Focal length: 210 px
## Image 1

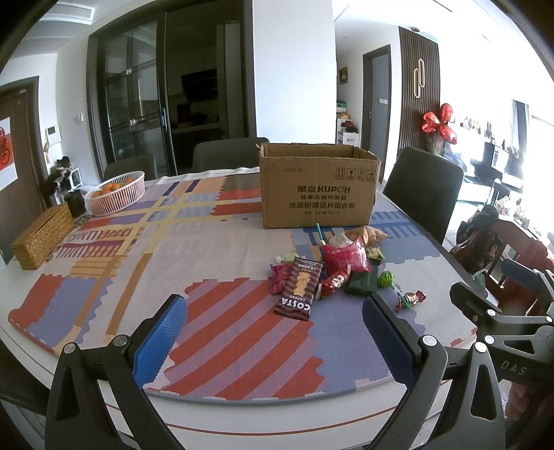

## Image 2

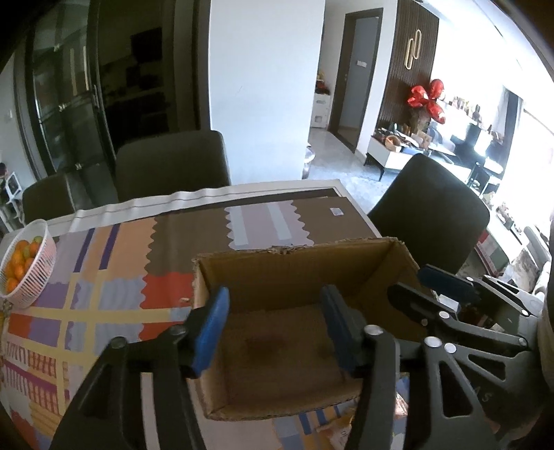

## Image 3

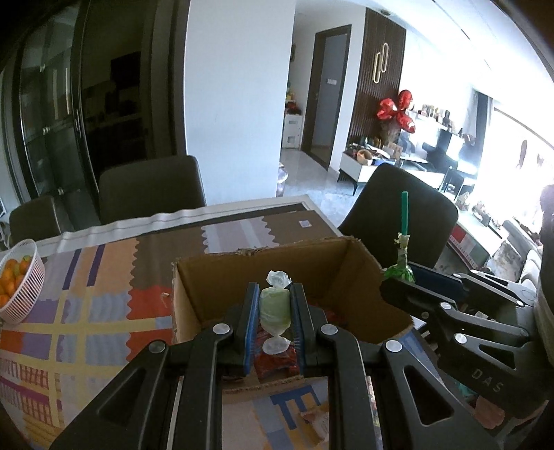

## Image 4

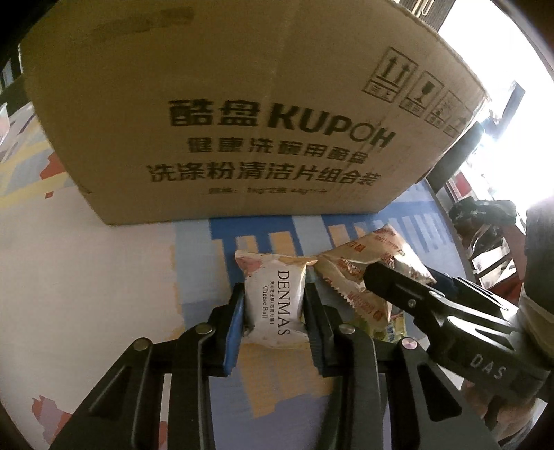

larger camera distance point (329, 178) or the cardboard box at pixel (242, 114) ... point (329, 178)
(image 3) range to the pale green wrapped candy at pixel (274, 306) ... 12 cm
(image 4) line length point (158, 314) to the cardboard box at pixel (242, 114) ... 12 cm
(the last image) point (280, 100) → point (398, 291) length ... 11 cm
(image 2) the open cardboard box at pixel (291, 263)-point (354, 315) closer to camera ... point (354, 315)
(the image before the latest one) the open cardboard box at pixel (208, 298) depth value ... 27 cm
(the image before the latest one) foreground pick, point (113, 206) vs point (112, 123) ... point (113, 206)
